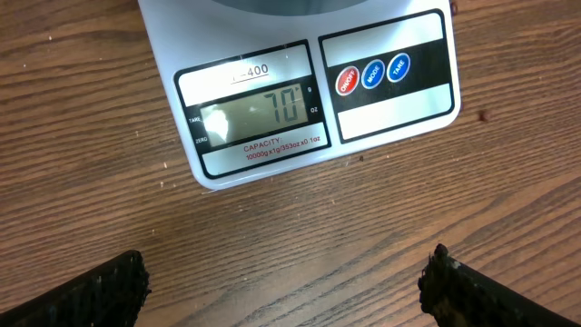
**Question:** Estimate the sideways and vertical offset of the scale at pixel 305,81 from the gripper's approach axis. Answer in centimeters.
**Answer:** 0.8 to the right, 4.4 up

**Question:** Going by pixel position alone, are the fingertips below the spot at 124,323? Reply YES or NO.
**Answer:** NO

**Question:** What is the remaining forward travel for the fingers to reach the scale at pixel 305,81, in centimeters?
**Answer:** 8.3

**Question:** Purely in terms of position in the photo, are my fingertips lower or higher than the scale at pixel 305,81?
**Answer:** lower

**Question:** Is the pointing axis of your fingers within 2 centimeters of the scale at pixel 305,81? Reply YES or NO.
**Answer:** NO

